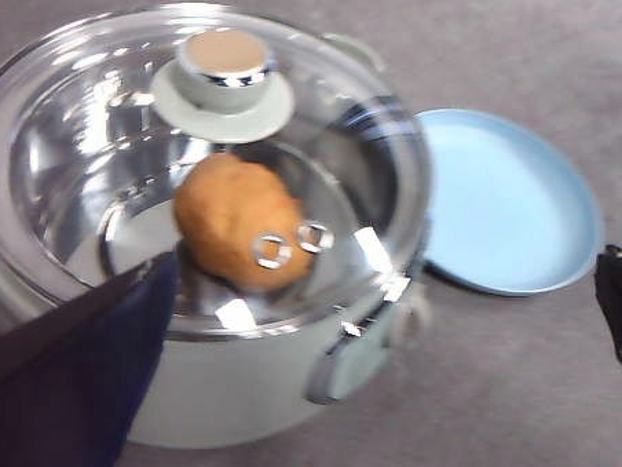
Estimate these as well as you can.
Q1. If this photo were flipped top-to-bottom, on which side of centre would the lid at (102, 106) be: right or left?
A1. Left

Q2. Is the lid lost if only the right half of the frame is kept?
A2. Yes

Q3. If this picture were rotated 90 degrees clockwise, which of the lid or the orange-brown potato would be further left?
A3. The orange-brown potato

